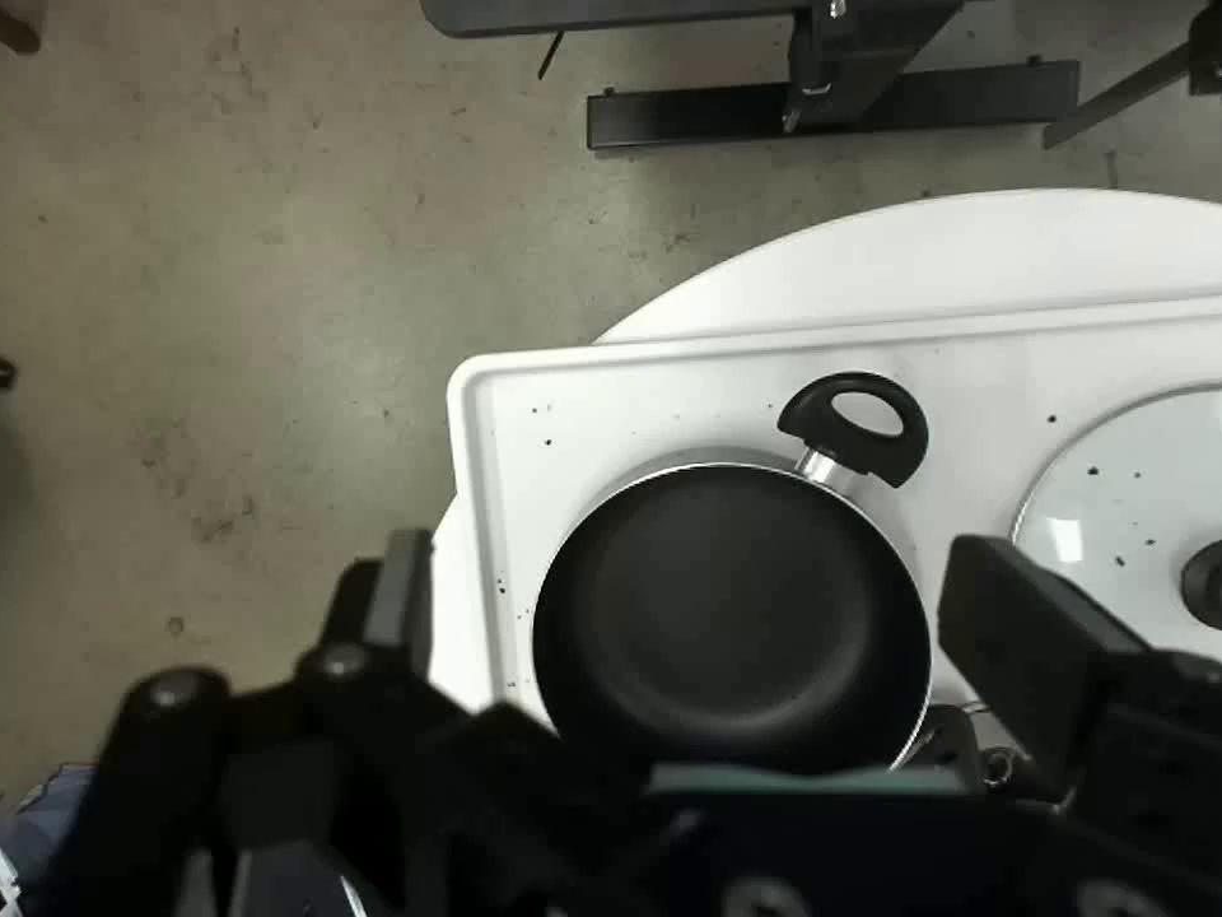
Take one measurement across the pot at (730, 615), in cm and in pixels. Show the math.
Real span ≈ 24.0 cm
Edges: (547, 576), (909, 572)
Span in the image = √((909 − 547)² + (576 − 572)²) = 362 px
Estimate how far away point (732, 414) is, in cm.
68.5
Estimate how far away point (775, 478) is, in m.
0.648
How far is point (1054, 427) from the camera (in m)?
0.635
